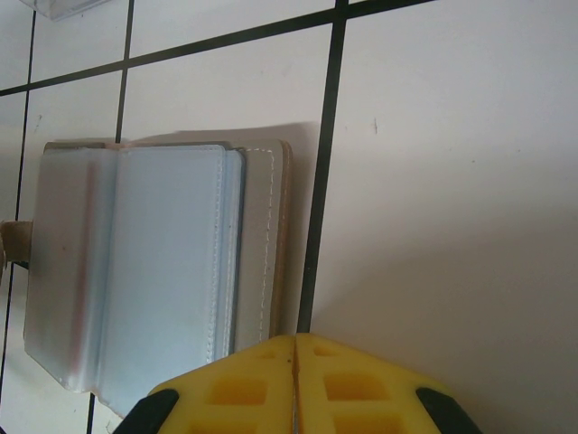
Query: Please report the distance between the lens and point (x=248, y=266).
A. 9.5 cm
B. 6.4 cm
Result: A. 9.5 cm
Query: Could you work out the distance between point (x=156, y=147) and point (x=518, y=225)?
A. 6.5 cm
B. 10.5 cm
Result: B. 10.5 cm
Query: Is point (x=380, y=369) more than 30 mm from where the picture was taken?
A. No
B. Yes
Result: B. Yes
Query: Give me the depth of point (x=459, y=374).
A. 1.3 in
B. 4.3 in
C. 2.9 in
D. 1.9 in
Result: C. 2.9 in
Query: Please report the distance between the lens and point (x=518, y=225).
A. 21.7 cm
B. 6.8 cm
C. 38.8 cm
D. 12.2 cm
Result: B. 6.8 cm
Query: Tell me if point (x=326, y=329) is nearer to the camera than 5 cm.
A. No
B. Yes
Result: A. No
